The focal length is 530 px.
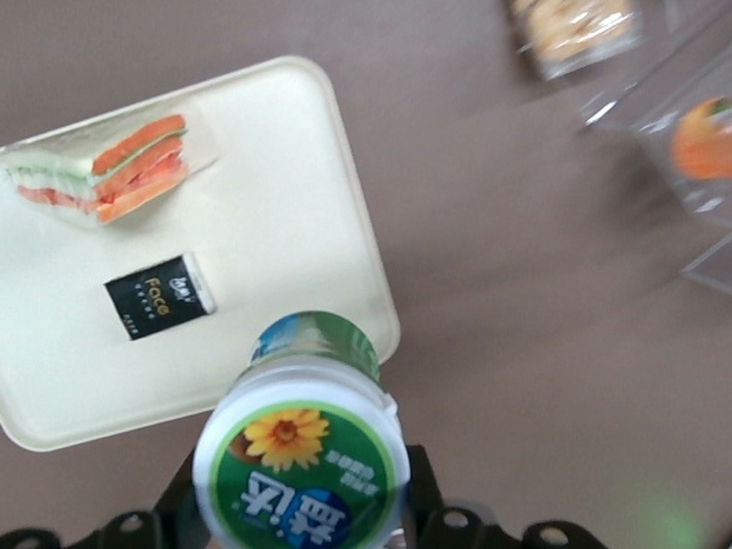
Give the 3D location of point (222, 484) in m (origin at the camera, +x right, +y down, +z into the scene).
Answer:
(-0.035, 0.051, 0.126)

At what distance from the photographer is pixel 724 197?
1.476ft

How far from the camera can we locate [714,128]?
1.036 feet

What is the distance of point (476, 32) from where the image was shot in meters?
0.417

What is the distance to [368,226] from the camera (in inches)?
17.70

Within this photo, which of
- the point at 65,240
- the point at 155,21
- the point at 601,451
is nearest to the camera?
the point at 155,21

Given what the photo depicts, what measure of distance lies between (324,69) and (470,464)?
0.379 m

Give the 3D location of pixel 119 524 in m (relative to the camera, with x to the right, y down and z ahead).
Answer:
(-0.049, 0.049, 0.101)

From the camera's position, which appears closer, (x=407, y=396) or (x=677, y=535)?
(x=407, y=396)

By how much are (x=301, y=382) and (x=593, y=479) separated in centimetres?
48.7

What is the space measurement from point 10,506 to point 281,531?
0.536m

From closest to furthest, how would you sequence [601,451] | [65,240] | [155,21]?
[155,21]
[65,240]
[601,451]

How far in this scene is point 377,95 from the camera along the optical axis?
0.427m

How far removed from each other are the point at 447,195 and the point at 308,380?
343mm

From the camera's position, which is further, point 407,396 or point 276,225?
point 407,396

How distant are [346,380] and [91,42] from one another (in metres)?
0.410

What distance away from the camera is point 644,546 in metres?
0.535

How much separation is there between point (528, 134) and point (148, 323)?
35.1cm

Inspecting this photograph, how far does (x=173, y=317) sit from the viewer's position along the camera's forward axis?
439 mm

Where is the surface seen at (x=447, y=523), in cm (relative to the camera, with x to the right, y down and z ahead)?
(1.6, 4.9, 10.4)

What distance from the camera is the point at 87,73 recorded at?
1.367 ft

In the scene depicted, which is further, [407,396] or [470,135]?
[407,396]

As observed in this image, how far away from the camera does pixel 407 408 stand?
19.40 inches
